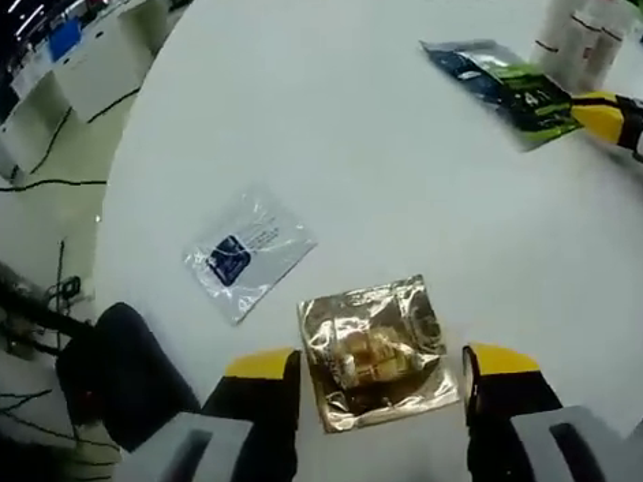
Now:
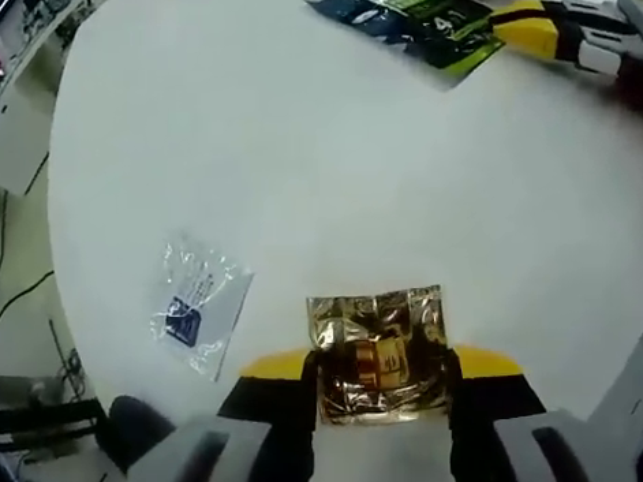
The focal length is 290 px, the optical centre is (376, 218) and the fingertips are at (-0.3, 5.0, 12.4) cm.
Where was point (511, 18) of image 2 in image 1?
[588, 103]
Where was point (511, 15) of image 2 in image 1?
[588, 100]
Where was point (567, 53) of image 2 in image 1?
[628, 142]
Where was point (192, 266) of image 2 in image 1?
[262, 217]
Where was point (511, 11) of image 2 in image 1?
[589, 97]
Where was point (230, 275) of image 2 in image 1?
[298, 234]
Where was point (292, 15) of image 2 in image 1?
[406, 56]
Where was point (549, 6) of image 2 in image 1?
[621, 100]
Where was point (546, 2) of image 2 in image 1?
[620, 97]
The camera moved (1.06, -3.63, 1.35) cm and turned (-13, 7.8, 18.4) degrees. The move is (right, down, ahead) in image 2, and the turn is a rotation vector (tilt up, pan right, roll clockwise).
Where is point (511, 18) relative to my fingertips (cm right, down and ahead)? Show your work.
Same point in image 1: (588, 103)
Lens distortion: large, but it mostly cancels out here
Corrected for the turn = (588, 103) rotated by (13, -7.8, -18.4) degrees = (500, -30)
Disparity in y = -30 − 18 = -48 px
Pixels from centre = -30 − 218 = -248 px
Depth = (focal length × move down − pixels from centre × move ahead) ÷ disparity = (290 × (-3.63) − (-248) × 1.35) ÷ (-48) = (-1052.7 − (-334.8)) ÷ (-48) = -717.9 ÷ (-48) = 15.0 cm
Right of the camera ≈ 9.4 cm
Down from the camera ≈ -14.0 cm
Offset = (right, down, depth) − fingertips = (9.4, -14.0, 15.0) − (-0.3, 5.0, 12.4) = (9.7, -19.0, 2.6) cm
Would the fingertips close on that exact spot? no
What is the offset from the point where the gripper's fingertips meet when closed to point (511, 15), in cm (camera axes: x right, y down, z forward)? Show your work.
Same point in image 1: (588, 100)
Lens distortion: large, but it mostly cancels out here
Corrected for the turn = (588, 100) rotated by (13, -7.8, -18.4) degrees = (499, -34)
Disparity in y = -34 − 15 = -49 px
Pixels from centre = -34 − 218 = -252 px
Depth = (focal length × move down − pixels from centre × move ahead) ÷ disparity = (290 × (-3.63) − (-252) × 1.35) ÷ (-49) = (-1052.7 − (-340.2)) ÷ (-49) = -712.5 ÷ (-49) = 14.5 cm
Right of the camera ≈ 9.2 cm
Down from the camera ≈ -13.8 cm
Offset = (right, down, depth) − fingertips = (9.2, -13.8, 14.5) − (-0.3, 5.0, 12.4) = (9.5, -18.8, 2.1) cm
Would the fingertips close on that exact spot? no
